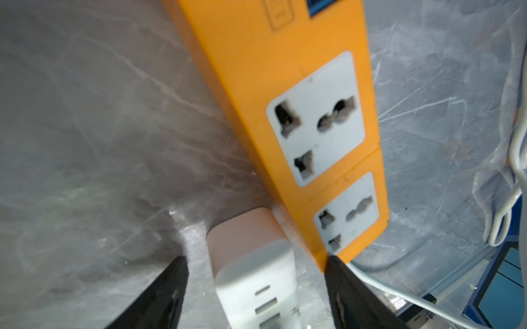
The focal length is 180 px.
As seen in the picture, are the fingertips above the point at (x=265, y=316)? yes
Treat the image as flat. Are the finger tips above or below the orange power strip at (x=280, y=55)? below
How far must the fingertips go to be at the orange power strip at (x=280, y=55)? 9.0 centimeters
